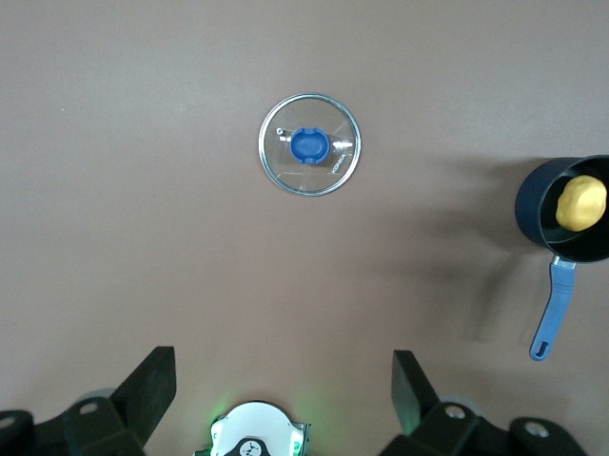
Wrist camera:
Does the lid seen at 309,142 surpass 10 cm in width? yes
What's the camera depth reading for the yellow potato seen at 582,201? about 56.9 cm
